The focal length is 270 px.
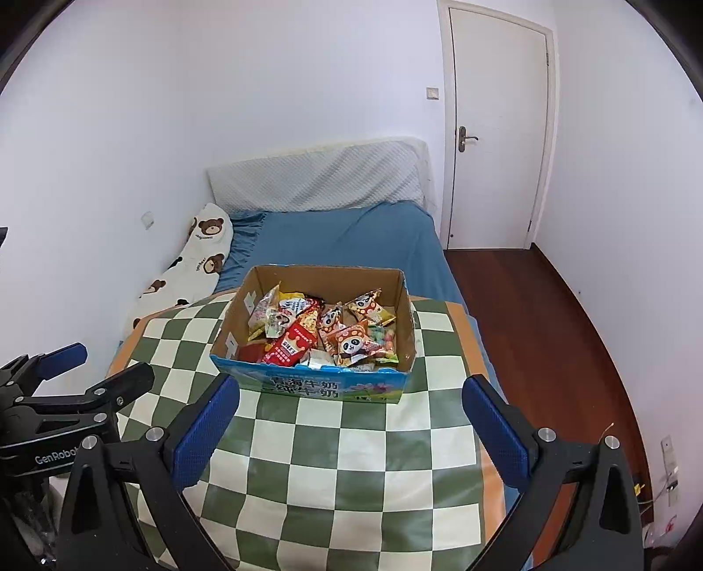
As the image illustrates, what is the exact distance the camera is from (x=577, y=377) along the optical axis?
1.144 metres

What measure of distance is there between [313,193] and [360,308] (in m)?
1.388

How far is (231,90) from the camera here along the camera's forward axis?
1265mm

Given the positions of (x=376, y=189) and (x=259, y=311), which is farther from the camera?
(x=376, y=189)

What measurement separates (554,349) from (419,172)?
1.453 m

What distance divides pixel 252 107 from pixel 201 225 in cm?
85.2

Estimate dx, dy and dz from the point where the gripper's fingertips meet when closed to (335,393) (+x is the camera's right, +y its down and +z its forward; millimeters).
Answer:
(-27, 129, 317)

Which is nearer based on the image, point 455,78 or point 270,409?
point 270,409

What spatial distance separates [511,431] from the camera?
7.1 cm

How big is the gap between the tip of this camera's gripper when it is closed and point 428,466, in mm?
367

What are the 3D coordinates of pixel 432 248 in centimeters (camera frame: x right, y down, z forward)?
(42.1, -25.0, 133.3)

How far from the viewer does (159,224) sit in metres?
1.227

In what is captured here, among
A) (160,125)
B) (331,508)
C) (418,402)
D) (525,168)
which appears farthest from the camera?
(525,168)

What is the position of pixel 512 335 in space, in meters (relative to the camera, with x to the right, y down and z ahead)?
(0.992, 0.233, 1.439)

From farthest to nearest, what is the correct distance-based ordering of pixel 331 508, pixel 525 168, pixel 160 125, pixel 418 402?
pixel 525 168
pixel 160 125
pixel 418 402
pixel 331 508

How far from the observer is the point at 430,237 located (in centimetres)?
142.5

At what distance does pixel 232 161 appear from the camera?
162.1cm

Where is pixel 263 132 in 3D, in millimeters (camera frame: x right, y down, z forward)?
(-577, -1098, 1499)

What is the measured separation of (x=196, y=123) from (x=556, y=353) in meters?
2.820

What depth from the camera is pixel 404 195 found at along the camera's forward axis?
1.732 metres

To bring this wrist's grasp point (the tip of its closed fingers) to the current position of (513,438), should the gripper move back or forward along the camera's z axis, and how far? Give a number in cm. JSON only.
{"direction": "back", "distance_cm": 6.2}

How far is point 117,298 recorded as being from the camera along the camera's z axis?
3.041 ft

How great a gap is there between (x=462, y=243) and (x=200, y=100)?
2.297 metres

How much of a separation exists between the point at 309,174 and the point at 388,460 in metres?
1.702

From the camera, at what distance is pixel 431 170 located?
1.666 meters

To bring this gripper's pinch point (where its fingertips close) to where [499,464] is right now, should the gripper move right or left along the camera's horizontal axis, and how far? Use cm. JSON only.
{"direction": "right", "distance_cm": 5.2}

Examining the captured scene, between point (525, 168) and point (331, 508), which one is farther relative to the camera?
point (525, 168)
